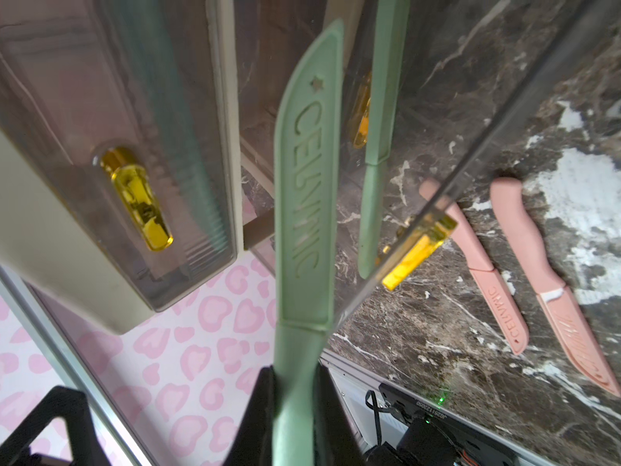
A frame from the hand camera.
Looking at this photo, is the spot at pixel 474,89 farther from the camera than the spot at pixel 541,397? No
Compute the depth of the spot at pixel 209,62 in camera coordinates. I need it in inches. Roughly 3.8 in
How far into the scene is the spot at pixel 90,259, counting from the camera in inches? Roughly 4.3 in
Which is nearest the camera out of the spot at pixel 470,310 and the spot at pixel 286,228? The spot at pixel 286,228
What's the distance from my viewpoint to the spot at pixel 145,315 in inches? Roughly 6.6 in
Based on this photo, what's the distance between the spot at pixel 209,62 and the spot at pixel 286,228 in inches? Roughly 2.7 in
